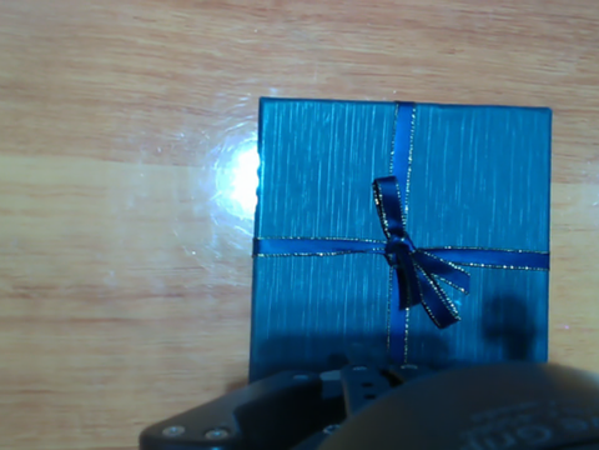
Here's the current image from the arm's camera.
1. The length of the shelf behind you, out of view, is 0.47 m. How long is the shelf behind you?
The shelf behind you is 0.47 m long.
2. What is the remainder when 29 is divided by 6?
Five
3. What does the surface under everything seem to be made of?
Wood, or a wood-look laminate
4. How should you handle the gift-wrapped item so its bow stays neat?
Grip its sides gently, avoiding the bow
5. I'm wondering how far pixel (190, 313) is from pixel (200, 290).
1.6 centimeters.
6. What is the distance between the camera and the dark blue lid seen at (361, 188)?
28.9 centimeters.
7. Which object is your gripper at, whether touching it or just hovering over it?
The blue gift box
